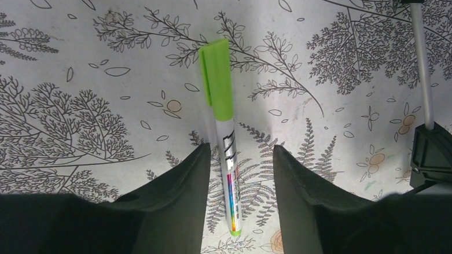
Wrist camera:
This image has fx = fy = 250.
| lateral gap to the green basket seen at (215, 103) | Not found. |
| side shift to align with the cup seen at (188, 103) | Cup not found. |
